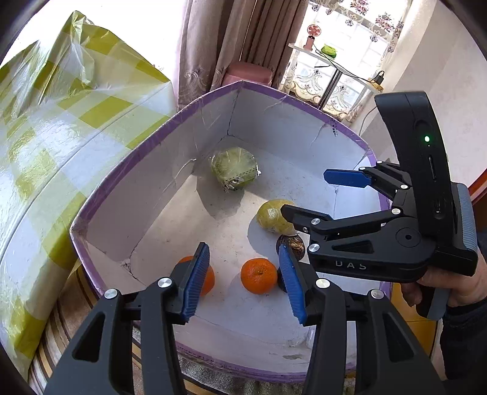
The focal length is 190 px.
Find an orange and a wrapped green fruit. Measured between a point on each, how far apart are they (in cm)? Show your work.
Orange: pixel (259, 275), depth ≈ 18.7 cm
Wrapped green fruit: pixel (234, 168), depth ≈ 25.2 cm
Offset across the image ≈ 12.7 cm
Depth offset = 25.2 − 18.7 = 6.5 cm
Distance = √(offset across the image² + depth offset²) = √(12.7² + 6.5²) = 14.3 cm
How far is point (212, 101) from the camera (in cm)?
21.5
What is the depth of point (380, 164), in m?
0.161
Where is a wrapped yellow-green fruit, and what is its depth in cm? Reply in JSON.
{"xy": [272, 215], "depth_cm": 23.1}
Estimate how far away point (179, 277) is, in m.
0.082
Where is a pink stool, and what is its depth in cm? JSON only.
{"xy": [248, 72], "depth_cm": 89.9}
